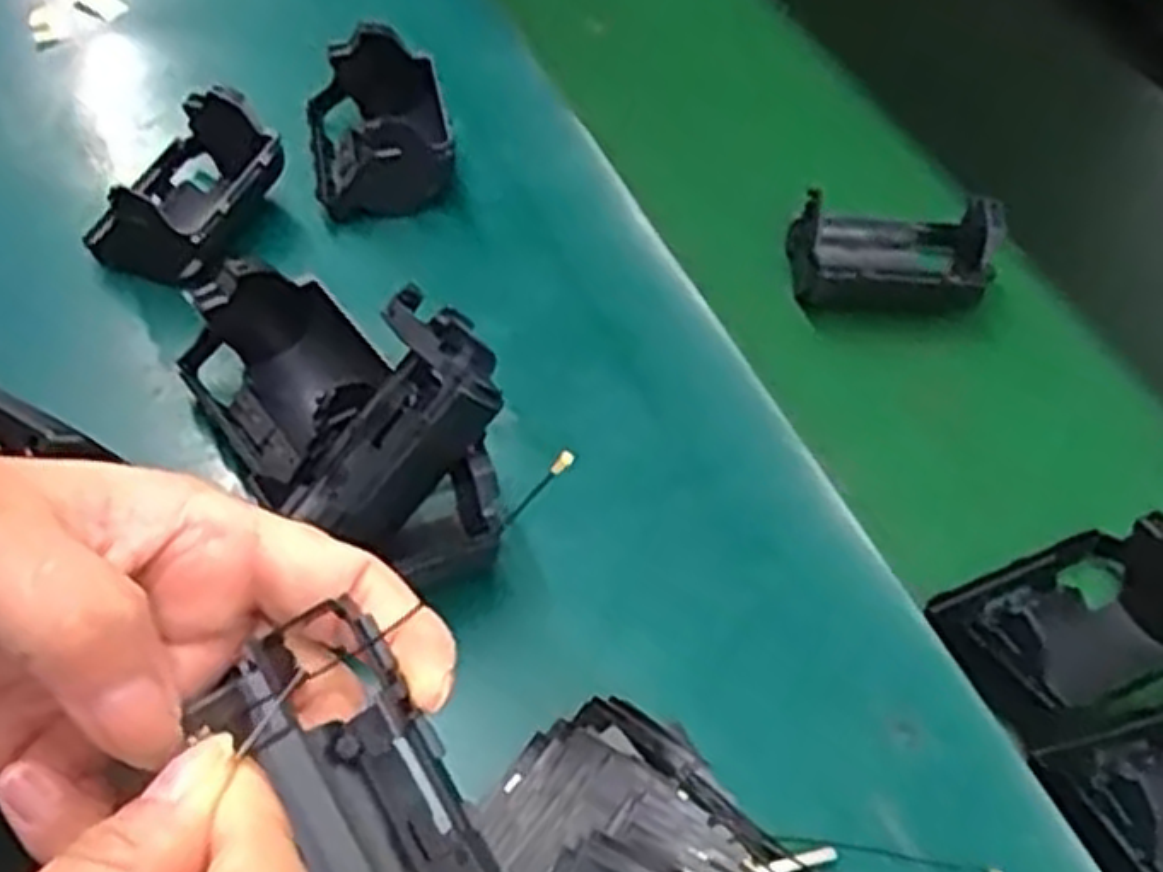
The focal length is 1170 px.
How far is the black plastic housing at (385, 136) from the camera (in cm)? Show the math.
Edge pixels: (379, 23), (379, 217)
Actual size ≈ 7.5 cm
Size in pixels = 217 - 23 = 194 px
Distance = focal length × actual size / size in pixels = 1170 × 7.5 / 194 = 45.2 cm
